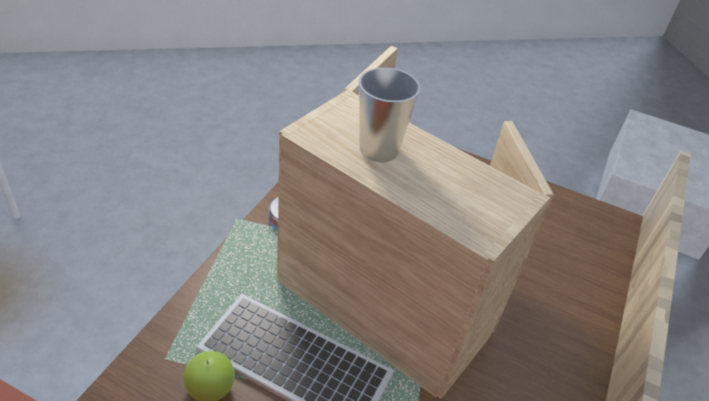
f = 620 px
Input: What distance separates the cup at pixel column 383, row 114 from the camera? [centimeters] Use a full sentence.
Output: The distance from the camera to the cup at pixel column 383, row 114 is 82.4 centimeters.
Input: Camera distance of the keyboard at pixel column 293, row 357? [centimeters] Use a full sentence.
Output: Along the camera's viewing axis, the keyboard at pixel column 293, row 357 is 101.8 centimeters out.
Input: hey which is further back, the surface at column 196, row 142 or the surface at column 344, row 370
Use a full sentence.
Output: Of the pair the surface at column 196, row 142 and the surface at column 344, row 370, the one farther out is the surface at column 196, row 142.
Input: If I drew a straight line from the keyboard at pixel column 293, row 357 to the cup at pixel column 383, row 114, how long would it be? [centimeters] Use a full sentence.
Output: distance from the keyboard at pixel column 293, row 357 to the cup at pixel column 383, row 114 is roughly 44.0 centimeters
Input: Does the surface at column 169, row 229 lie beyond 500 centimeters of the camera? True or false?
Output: false
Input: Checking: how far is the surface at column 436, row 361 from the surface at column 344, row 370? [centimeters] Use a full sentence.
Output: The distance separating the surface at column 436, row 361 and the surface at column 344, row 370 is roughly 15.5 centimeters.
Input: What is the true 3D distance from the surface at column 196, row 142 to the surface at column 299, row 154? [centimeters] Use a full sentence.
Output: The distance of the surface at column 196, row 142 from the surface at column 299, row 154 is about 200.5 centimeters.
